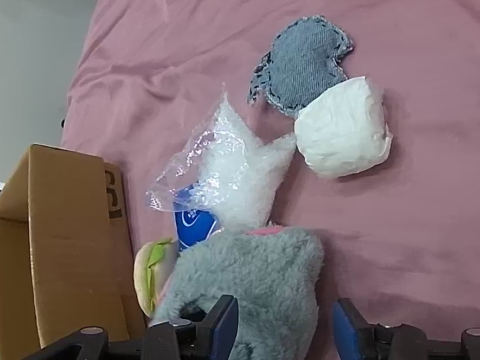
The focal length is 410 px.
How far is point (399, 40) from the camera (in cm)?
19.8
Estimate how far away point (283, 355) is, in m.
0.17
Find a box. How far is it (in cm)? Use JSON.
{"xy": [59, 238], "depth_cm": 27.8}
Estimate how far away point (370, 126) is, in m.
0.17
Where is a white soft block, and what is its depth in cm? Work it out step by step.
Pixel: (343, 133)
Opposite edges: (330, 88), (352, 173)
Size in pixels = √((352 - 330)² + (173 - 88)²) = 88 px
Real size ≈ 4.2 cm
Depth = focal length × real size / size in pixels = 410 × 4.2 / 88 = 19.6 cm
